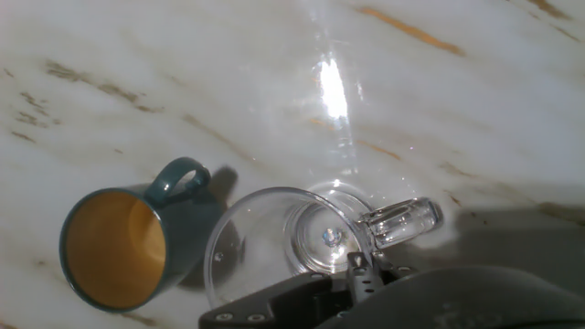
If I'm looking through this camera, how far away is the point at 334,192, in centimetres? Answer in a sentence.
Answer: The point at 334,192 appears at a camera distance of 34.7 cm.
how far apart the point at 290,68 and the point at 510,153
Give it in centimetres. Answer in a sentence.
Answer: The real-world distance between the point at 290,68 and the point at 510,153 is approximately 18.8 cm.
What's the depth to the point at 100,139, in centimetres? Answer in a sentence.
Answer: The photo places the point at 100,139 at a depth of 39.1 cm.
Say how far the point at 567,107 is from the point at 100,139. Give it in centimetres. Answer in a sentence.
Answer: The point at 100,139 lies at a distance from the point at 567,107 of about 39.5 cm.
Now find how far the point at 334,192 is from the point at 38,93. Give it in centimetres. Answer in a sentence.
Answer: In the real scene, the point at 38,93 and the point at 334,192 are separated by 30.1 cm, point to point.
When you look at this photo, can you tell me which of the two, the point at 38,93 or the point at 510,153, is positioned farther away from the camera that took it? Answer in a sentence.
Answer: Of the point at 38,93 and the point at 510,153, the more remote from the camera is the point at 38,93.
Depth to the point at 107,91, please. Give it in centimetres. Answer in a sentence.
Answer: From where the picture was taken, the point at 107,91 is about 38.7 cm away.
